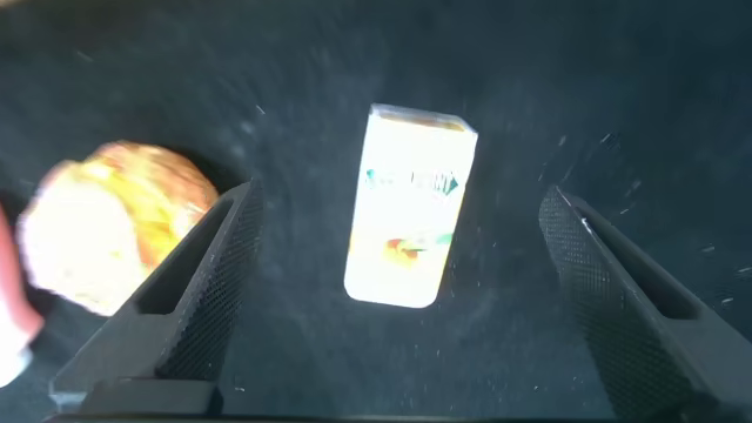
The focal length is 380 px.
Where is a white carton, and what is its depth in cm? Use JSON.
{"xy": [409, 206], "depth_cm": 14.4}
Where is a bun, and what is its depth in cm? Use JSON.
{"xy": [112, 229], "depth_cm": 14.7}
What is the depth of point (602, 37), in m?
0.154
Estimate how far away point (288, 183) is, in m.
0.187
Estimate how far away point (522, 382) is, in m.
0.231
